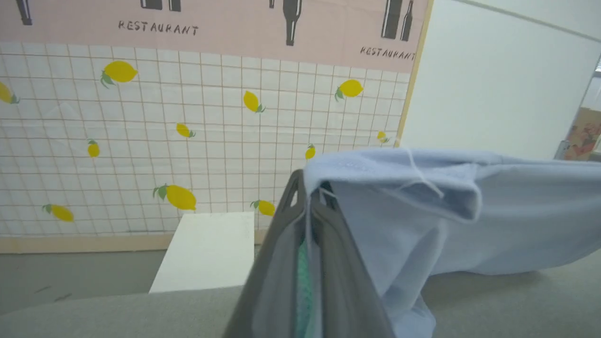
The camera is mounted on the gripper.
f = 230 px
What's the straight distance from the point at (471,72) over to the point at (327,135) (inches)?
28.2 inches
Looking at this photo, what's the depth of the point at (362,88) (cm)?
67.0 centimetres
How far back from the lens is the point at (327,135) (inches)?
28.0 inches
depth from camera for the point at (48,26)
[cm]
46.2 centimetres
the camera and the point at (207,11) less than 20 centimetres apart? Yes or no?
no
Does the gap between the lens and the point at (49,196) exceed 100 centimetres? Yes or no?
no
